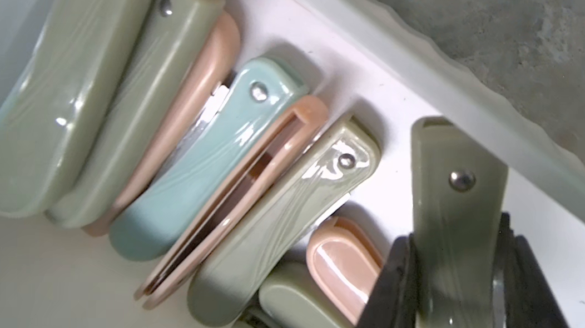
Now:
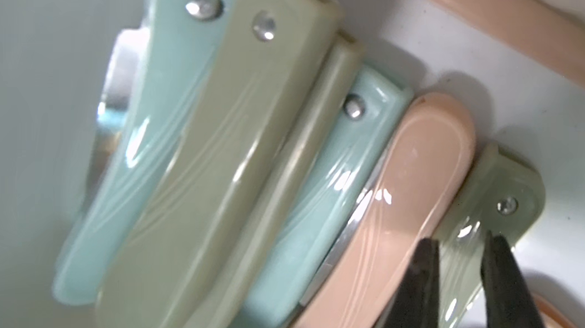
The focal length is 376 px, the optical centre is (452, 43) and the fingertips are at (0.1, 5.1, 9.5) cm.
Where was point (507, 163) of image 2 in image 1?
[351, 127]
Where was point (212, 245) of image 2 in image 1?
[75, 134]
